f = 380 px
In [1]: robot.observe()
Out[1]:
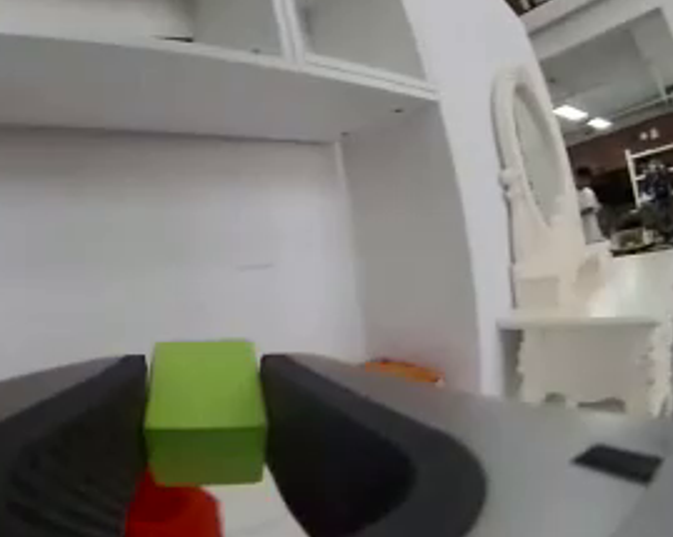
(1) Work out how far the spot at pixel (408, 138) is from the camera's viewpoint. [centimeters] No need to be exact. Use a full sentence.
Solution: The range from the camera to the spot at pixel (408, 138) is 62cm.
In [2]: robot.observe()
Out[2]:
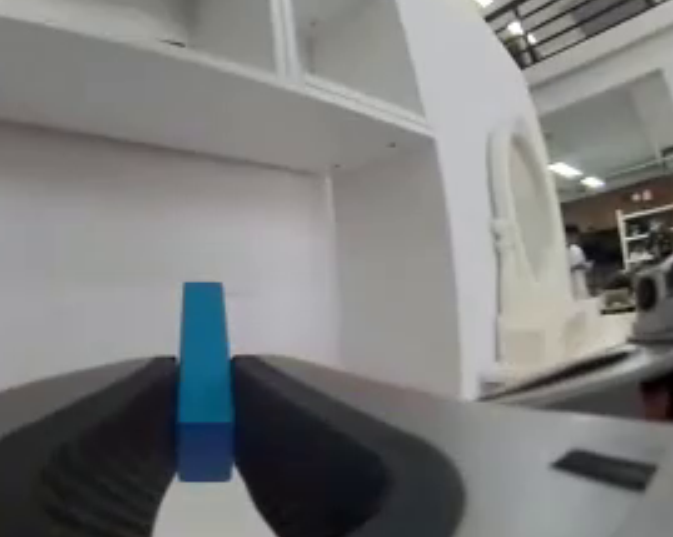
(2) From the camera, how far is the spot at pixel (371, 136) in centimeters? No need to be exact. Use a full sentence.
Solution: Measured from the camera, the spot at pixel (371, 136) is 53cm away.
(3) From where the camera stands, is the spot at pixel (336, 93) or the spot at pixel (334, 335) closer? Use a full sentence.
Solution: In the depth comparison of the spot at pixel (336, 93) and the spot at pixel (334, 335), the closer one is the spot at pixel (336, 93).
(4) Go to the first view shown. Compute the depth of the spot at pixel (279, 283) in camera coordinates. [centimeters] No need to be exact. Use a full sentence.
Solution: In camera coordinates, the spot at pixel (279, 283) has a depth of 62cm.
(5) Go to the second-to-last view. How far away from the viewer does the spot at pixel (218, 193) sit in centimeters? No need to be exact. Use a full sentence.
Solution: The z-distance from the camera to the spot at pixel (218, 193) is 55cm.
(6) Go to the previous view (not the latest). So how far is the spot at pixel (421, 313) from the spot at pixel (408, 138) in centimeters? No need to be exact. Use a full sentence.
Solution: The real-world distance between the spot at pixel (421, 313) and the spot at pixel (408, 138) is approximately 28cm.
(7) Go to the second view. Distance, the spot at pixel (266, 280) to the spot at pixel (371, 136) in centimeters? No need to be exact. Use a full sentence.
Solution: The distance of the spot at pixel (266, 280) from the spot at pixel (371, 136) is about 27cm.
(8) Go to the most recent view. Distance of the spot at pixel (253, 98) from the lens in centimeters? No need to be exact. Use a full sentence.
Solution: The camera sees the spot at pixel (253, 98) at a depth of 37cm.
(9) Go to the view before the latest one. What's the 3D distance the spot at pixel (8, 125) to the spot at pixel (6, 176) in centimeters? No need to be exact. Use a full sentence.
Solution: The distance of the spot at pixel (8, 125) from the spot at pixel (6, 176) is about 7cm.
